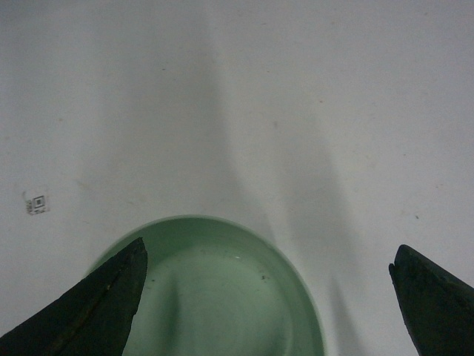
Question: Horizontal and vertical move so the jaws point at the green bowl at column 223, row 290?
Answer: 0.9 in to the left and 2.9 in down, then it's aligned.

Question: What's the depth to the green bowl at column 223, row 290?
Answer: It's about 7.0 in away.

